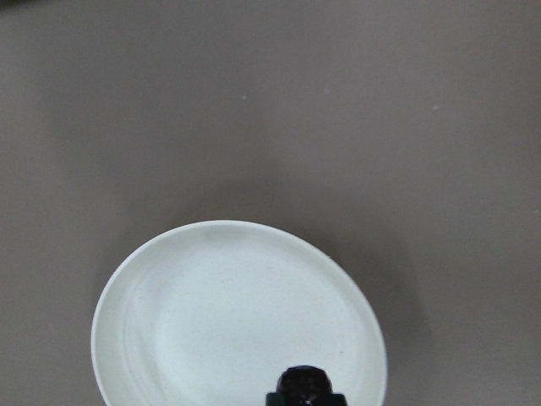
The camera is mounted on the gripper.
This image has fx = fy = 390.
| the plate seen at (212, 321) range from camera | 0.283 metres |
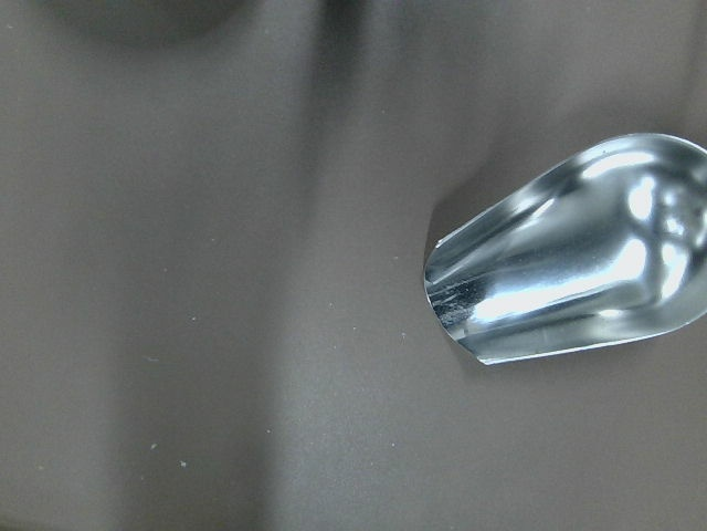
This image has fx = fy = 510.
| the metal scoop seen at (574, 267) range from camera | 0.258 metres |
